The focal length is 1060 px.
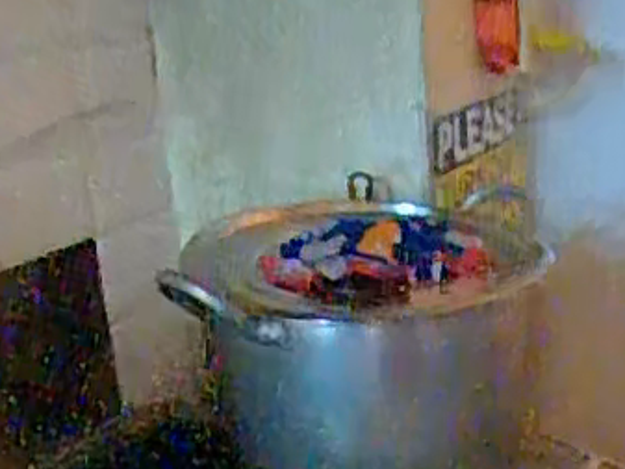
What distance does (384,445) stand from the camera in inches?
36.48

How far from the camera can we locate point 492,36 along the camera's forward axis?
93.6 cm

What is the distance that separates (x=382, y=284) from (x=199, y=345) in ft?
0.494

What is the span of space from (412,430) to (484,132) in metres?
0.409

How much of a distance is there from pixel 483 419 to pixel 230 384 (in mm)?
240

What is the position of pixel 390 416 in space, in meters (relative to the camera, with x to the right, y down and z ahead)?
(0.066, 0.155, 0.898)

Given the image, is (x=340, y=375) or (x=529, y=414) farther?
(x=529, y=414)

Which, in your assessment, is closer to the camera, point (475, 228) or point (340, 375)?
point (340, 375)

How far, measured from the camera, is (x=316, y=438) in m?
0.899

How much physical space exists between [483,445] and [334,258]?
25.6 centimetres

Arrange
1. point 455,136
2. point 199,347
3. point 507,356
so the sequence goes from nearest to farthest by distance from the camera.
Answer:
point 199,347, point 507,356, point 455,136

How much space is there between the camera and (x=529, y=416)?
988 mm

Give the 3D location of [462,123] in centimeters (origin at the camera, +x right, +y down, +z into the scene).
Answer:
(15.8, -11.8, 112.3)

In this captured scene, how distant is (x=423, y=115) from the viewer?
1038 millimetres

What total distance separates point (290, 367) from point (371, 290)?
89mm

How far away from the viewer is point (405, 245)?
0.879 m

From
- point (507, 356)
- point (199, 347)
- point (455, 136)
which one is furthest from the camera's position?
point (455, 136)

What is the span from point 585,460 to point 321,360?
12.96 inches

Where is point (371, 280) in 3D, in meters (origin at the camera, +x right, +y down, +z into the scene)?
(0.046, 0.036, 0.832)

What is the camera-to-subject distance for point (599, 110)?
1.108 metres

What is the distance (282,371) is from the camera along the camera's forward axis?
840 millimetres

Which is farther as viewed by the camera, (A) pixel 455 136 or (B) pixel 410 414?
(A) pixel 455 136

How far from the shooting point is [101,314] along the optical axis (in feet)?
3.124
